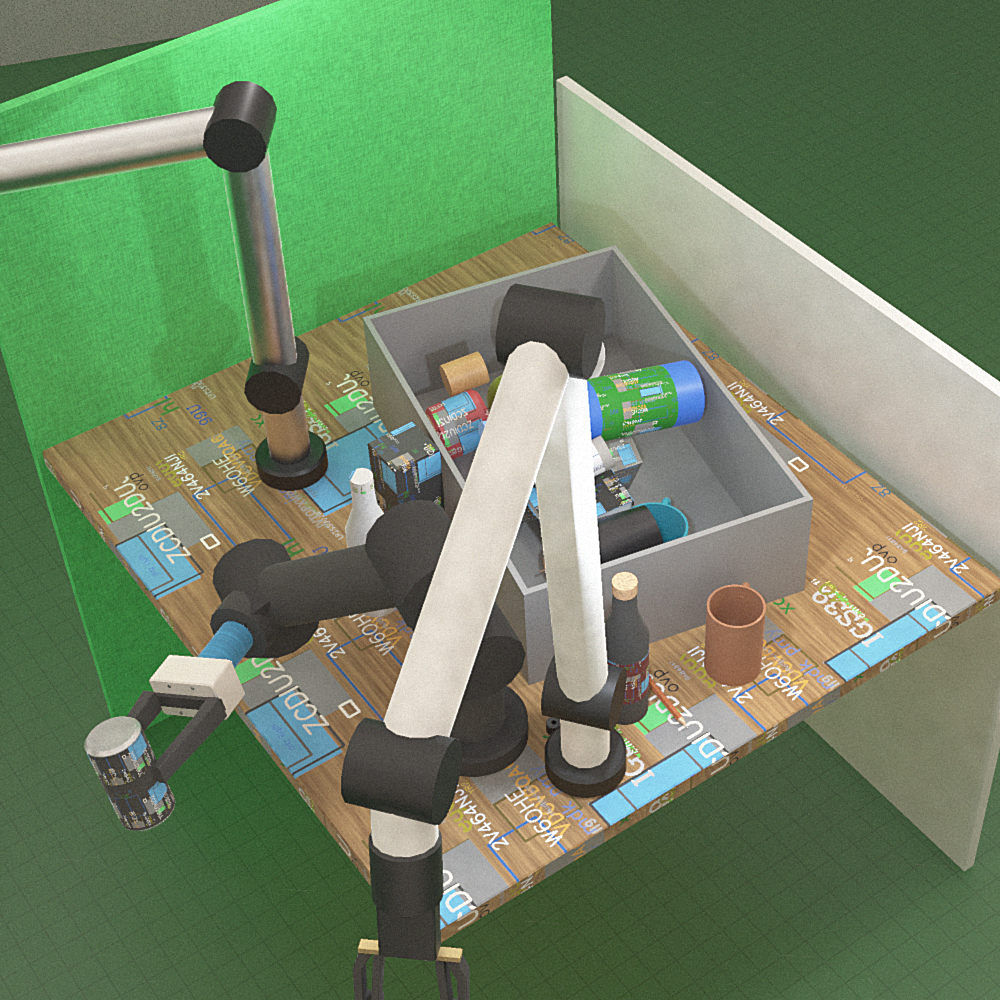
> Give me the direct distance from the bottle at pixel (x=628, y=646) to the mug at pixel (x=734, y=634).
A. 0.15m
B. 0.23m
A
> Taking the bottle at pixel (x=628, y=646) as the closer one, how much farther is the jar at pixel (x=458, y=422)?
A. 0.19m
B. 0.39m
B
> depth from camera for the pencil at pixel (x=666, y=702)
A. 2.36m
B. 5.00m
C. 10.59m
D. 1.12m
A
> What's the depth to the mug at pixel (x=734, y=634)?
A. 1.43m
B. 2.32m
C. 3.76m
B
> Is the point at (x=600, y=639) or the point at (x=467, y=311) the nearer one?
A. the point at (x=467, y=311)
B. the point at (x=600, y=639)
B
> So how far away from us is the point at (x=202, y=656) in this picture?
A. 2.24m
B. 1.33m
A
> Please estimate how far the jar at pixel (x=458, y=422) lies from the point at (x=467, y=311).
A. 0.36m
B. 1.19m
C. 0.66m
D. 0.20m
D
